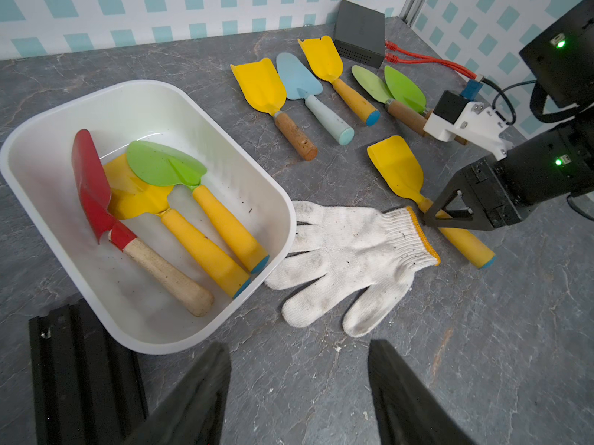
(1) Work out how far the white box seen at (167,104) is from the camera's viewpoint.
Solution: 28.4 cm
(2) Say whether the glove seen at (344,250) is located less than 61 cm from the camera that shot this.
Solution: yes
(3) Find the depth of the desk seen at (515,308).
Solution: 30.7 cm
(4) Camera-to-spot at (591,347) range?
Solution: 30.4 cm
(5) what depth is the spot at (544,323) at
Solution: 30.6 cm
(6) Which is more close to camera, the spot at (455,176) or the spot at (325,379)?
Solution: the spot at (325,379)
